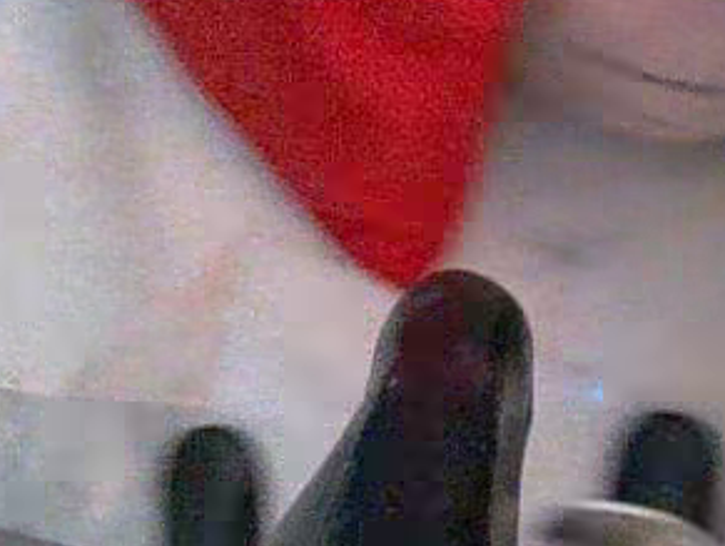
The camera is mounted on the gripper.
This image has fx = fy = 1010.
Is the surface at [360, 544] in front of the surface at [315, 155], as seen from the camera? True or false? True
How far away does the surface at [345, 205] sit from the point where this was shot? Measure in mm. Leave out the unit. 546
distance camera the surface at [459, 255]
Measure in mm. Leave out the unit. 636
